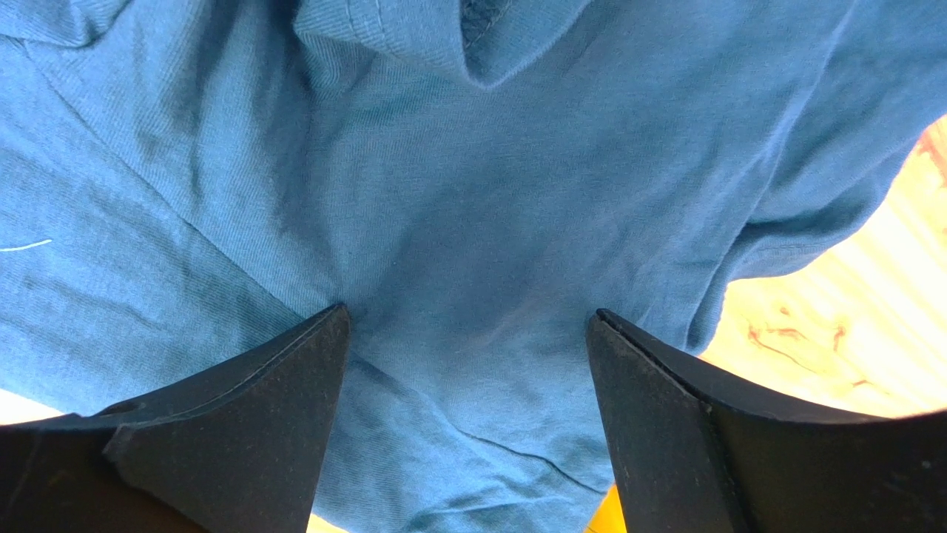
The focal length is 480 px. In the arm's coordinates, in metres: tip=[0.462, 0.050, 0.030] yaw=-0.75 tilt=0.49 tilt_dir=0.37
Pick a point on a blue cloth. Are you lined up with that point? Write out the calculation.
Blue cloth: at (482, 167)
Where the gripper would land: (463, 316)
Offset right in the image ≈ 0.007 m
Offset up in the image ≈ 0.046 m
Image right, in the arm's axes = (cos(yaw), sin(yaw)) = (cos(-0.75), sin(-0.75)) = (0.732, -0.682)
Image up, in the arm's axes = (-sin(yaw), cos(yaw)) = (0.682, 0.732)
Move = offset right * image right + offset up * image up = 0.007 * (0.732, -0.682) + 0.046 * (0.682, 0.732) = (0.036, 0.029) m
New position = tip + move = (0.462, 0.050) + (0.036, 0.029) = (0.498, 0.079) m
Length of the move = sqrt(0.036^2 + 0.029^2) = 0.046 m
Lined up (within 0.02 m)? 0.046 >= 0.02, so no
